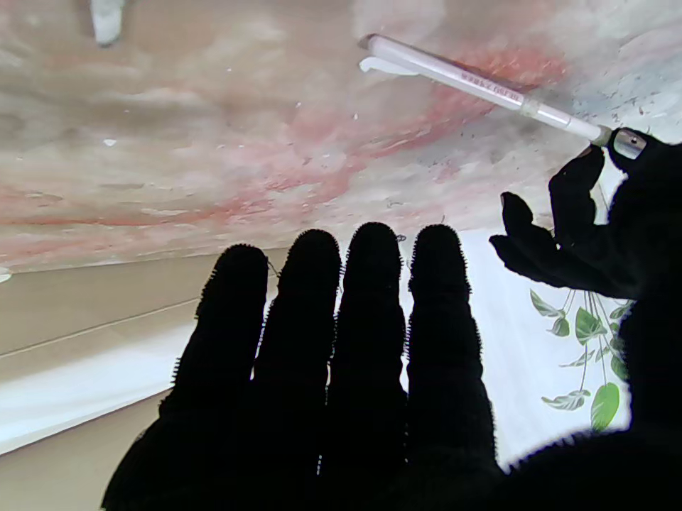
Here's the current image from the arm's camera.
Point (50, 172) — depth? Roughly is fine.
The z-distance from the camera to point (50, 172) is 0.22m.
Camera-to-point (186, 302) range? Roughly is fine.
Relative to the camera, point (186, 302) sits at a depth of 0.45m.
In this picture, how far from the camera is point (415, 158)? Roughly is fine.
Measured from the camera, point (415, 158) is 0.31m away.
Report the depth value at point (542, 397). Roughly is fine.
Point (542, 397) has a depth from the camera of 0.68m.
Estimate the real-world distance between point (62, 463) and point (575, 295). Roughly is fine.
In the real scene, point (62, 463) and point (575, 295) are separated by 0.89m, point to point.
